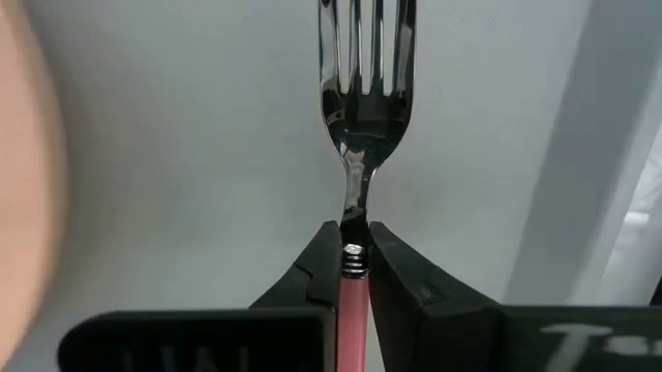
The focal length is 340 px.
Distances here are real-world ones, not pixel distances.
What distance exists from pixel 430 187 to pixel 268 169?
0.224ft

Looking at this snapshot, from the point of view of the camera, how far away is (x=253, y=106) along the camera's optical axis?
0.132 m

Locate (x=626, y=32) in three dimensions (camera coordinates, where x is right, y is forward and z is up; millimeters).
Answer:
(115, 129, 59)

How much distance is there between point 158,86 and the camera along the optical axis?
5.06 inches

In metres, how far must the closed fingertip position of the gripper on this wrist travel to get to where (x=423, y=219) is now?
0.048

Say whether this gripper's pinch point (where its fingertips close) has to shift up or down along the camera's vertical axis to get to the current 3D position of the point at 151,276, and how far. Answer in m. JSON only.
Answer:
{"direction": "down", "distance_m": 0.023}

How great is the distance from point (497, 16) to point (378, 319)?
4.65 inches

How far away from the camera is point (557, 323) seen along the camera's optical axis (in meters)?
0.035

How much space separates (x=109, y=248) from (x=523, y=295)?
0.623ft

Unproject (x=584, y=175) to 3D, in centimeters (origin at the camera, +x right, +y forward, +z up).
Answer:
(11.0, 14.3, 0.4)

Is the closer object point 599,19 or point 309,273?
point 309,273

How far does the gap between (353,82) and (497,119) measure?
0.068 metres

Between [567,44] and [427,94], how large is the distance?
0.188ft

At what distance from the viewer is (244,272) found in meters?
0.150

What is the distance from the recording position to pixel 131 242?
145 millimetres

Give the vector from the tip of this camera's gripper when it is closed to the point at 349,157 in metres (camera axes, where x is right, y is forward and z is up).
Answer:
(-0.004, -0.003, 0.027)

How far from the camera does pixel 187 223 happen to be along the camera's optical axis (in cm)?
14.3

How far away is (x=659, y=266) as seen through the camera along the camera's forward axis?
15.4 cm

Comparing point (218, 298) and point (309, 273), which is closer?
point (309, 273)

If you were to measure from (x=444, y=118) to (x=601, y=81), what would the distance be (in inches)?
2.55

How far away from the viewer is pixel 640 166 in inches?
5.62

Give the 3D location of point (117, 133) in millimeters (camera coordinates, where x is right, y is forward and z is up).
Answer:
(-85, 133, 20)

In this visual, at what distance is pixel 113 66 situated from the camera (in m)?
0.127

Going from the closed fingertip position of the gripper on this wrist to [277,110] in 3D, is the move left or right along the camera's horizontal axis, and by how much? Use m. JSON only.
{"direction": "left", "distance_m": 0.031}
